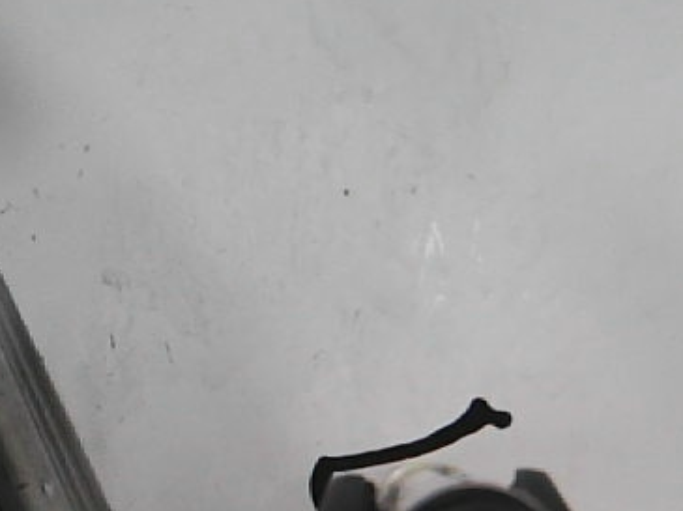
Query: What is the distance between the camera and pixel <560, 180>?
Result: Roughly 20.2 centimeters.
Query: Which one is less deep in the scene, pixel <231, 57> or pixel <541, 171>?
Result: Pixel <541, 171> is closest.
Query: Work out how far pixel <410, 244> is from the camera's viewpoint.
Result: 21.7 centimeters from the camera.
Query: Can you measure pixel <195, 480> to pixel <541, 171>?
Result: About 11.1 centimeters, straight-line.
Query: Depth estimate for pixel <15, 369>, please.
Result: The camera is 26.0 centimeters from pixel <15, 369>.
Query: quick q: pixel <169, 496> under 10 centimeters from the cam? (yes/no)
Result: no
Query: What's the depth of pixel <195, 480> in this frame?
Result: Somewhere near 22.6 centimeters.
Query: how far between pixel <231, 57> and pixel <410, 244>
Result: They're about 8.1 centimeters apart.
